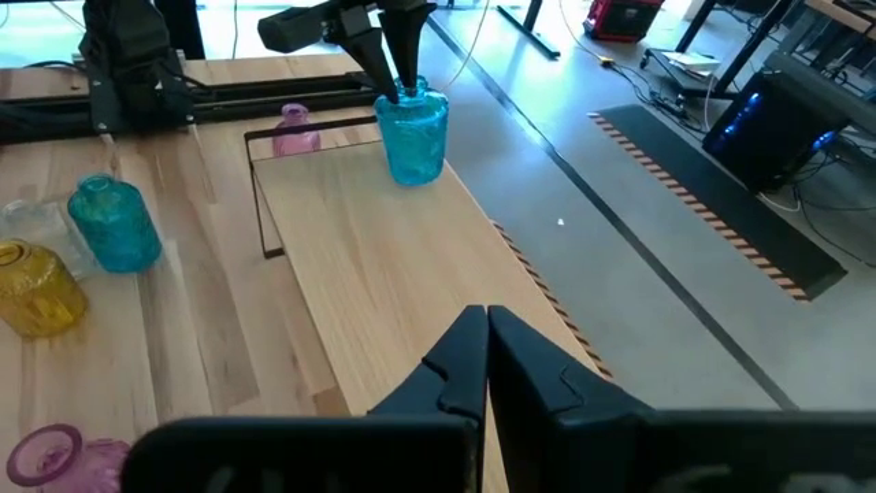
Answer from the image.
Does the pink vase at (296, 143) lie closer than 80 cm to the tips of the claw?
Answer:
yep
